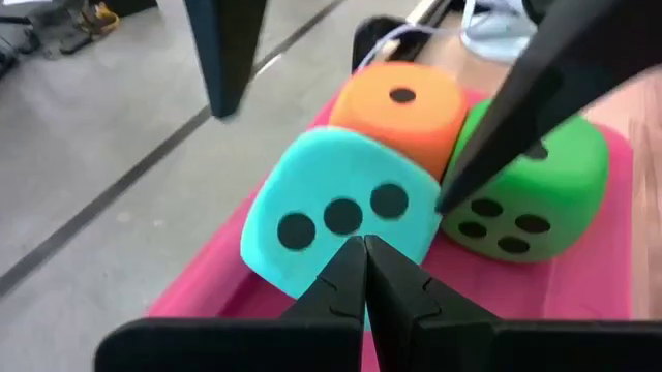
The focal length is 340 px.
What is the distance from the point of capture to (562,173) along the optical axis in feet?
0.564

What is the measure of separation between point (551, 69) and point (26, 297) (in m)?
1.552

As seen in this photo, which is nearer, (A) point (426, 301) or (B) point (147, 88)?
(A) point (426, 301)

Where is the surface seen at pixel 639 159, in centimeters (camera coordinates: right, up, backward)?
(25.9, 2.5, -28.1)

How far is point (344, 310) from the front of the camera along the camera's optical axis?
0.060 m

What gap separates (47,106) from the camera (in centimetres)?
178.9

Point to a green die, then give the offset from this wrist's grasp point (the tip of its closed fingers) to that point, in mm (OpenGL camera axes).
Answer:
(528,186), offset (91, 21, -64)

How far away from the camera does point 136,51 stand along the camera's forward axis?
2114 millimetres

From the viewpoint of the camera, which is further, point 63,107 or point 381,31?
point 63,107

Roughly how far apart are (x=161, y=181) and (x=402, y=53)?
4.393 feet

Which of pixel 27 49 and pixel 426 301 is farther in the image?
pixel 27 49

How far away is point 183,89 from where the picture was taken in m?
1.837

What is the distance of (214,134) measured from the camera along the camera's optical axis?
1.597 metres

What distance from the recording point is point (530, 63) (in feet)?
0.289

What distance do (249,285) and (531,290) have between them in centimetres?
18.1

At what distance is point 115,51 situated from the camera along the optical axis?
212.1 cm

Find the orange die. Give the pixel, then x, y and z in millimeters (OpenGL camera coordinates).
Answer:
(401,103), at (42, 53, -208)

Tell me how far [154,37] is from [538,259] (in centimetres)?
261.7

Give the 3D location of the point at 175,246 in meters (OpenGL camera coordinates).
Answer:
(-0.579, -0.209, -1.219)
